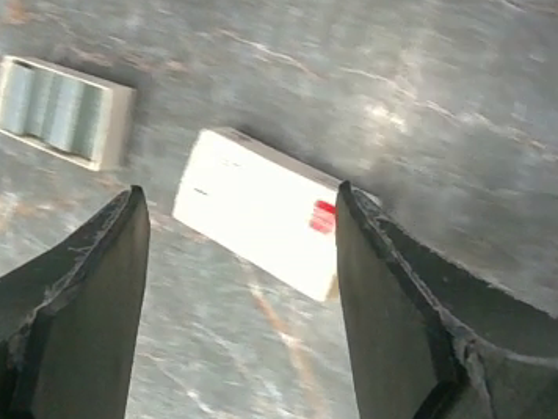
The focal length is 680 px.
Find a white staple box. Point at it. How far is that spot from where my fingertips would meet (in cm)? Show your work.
Where the fingertips would meet: pixel (240, 204), depth ≈ 15.0 cm
White staple box: pixel (260, 207), depth ≈ 19.5 cm
Ahead = object depth - fingertip depth = 19.5 - 15.0 = 4.5 cm
Right of the fingertips ≈ 0.5 cm
Down from the fingertips ≈ 0.6 cm
Straight-line distance = √(ahead² + right² + down²) = √(4.5² + 0.5² + 0.6²) = 4.6 cm
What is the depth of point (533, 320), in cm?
7.9
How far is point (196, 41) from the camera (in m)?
0.228
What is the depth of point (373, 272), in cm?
10.5
